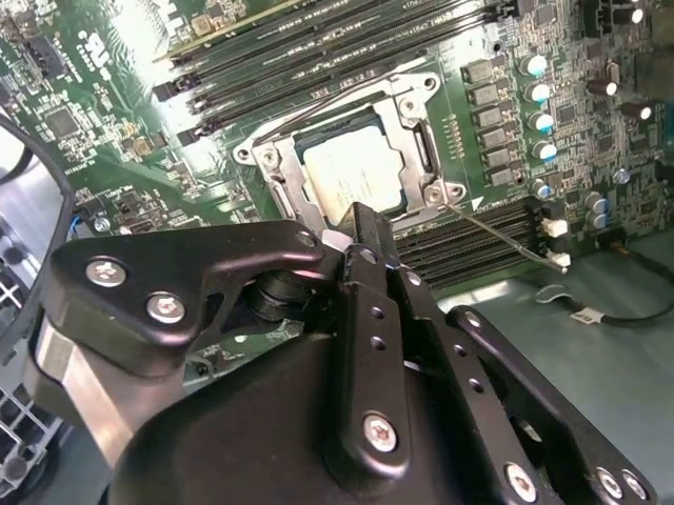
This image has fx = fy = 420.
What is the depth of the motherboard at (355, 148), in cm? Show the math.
True size ≈ 30.8 cm
Opposite edges: (51, 148), (666, 148)
Size in pixels = 666 − 51 = 615 px
Depth = focal length × true size ÷ size in pixels = 420 × 30.8 ÷ 615 = 21.0 cm
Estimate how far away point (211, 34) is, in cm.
18.1
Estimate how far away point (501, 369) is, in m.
0.105
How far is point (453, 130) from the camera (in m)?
0.203
